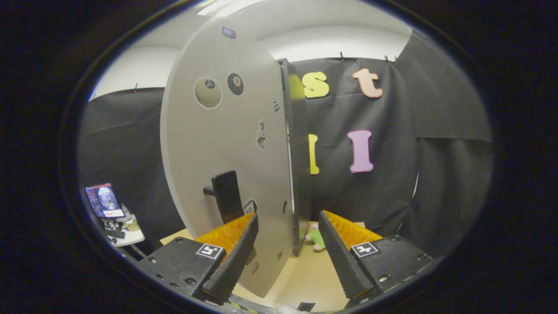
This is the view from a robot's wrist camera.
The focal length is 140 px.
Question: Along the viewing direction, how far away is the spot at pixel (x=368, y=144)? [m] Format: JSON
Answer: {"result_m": 0.757}

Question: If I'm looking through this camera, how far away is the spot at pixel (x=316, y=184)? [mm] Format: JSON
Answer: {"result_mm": 917}

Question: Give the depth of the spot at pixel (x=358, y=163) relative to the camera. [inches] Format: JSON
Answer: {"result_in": 31.5}

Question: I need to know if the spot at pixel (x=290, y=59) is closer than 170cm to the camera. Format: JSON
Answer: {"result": true}

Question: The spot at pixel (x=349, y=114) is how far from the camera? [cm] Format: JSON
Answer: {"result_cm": 77.8}

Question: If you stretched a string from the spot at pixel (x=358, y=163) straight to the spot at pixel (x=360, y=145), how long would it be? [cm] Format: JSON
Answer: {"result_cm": 13.0}

